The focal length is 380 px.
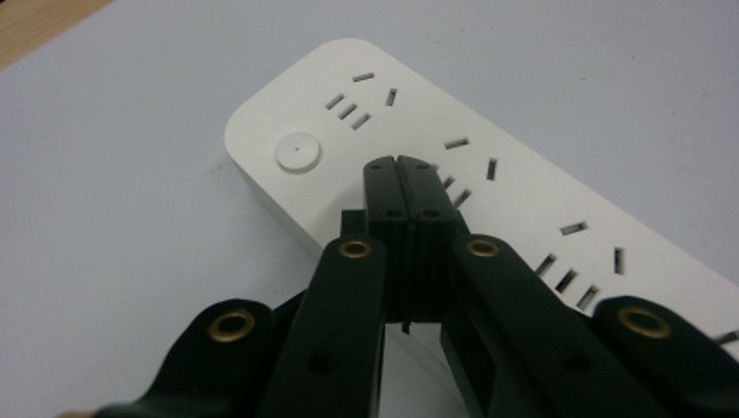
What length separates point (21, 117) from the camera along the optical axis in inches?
7.11

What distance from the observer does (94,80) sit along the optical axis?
187 mm

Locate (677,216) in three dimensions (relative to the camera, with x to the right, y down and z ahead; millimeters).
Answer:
(111, 3, 136)

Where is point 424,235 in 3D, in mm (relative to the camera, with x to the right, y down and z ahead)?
(12, 6, 80)

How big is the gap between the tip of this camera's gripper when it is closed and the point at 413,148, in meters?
0.023

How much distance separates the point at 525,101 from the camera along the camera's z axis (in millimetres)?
162

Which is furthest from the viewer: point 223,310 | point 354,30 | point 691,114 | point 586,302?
point 354,30

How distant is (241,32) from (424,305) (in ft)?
0.573

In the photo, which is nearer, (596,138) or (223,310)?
(223,310)

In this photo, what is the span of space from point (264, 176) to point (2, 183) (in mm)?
136

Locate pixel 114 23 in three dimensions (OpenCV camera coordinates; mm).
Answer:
(-139, -101, 203)

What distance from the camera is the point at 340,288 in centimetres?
6.5

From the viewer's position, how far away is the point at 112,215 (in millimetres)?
155

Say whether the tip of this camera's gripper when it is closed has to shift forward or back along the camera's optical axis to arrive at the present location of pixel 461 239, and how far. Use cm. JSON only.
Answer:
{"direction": "back", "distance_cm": 3.3}

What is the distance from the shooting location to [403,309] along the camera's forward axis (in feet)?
0.281

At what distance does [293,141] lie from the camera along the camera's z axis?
0.404 ft

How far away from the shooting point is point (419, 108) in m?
0.127

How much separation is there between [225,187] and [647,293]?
147 millimetres

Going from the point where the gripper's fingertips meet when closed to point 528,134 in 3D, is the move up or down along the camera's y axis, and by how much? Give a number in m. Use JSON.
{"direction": "up", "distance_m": 0.033}

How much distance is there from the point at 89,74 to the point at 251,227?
0.422 ft

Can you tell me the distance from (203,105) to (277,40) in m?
0.050

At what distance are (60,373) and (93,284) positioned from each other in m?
0.031

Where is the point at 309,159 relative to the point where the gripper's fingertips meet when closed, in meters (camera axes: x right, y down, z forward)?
(-0.029, -0.018, 0.008)

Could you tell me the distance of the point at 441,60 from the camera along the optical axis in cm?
17.5

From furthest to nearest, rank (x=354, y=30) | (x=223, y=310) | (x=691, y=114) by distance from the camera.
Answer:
(x=354, y=30), (x=691, y=114), (x=223, y=310)

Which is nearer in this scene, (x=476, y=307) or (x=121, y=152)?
(x=476, y=307)

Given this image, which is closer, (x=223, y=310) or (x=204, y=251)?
(x=223, y=310)
